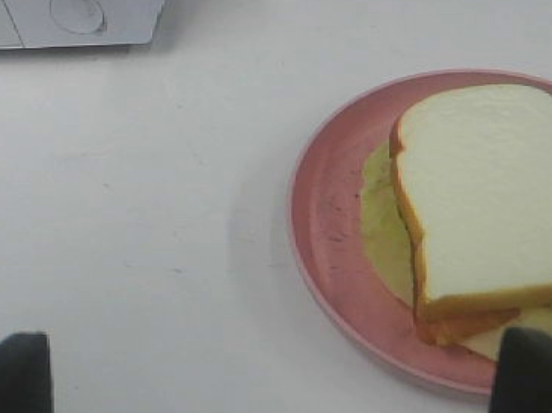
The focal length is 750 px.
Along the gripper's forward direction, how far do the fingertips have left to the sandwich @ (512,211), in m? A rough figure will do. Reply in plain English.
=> Along the tool axis, the sandwich @ (512,211) sits beyond the tool tip by 0.24 m.
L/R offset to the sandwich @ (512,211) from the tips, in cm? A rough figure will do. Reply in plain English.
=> For the fingers to line up with the sandwich @ (512,211), the hand should shift 12 cm to the right.
